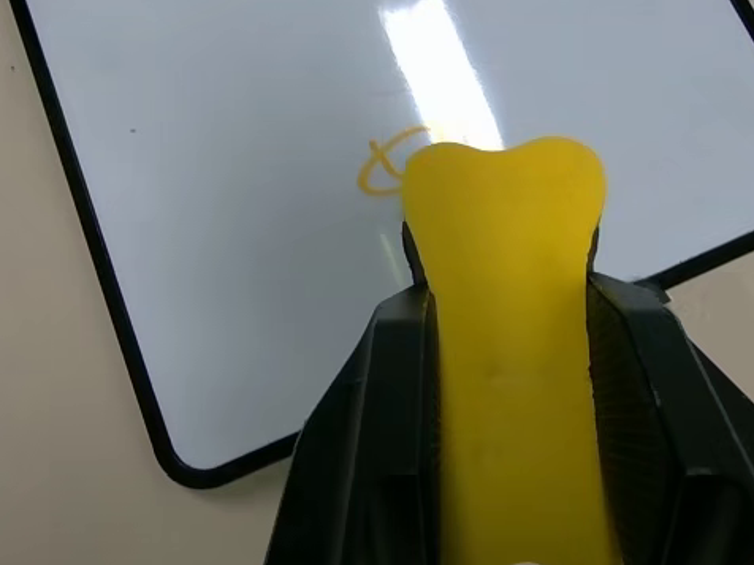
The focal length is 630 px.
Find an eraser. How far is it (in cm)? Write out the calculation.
Pixel: (512, 344)
Edges: (502, 151), (520, 562)
Size in pixels = sqrt((520 - 502)**2 + (562 - 151)**2) = 411 px
Real size ~ 6.0 cm
Depth = focal length * real size / size in pixels = 630 * 6.0 / 411 = 9.2 cm
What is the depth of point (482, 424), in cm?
8.3
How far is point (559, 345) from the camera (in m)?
0.088
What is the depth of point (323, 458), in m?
0.064
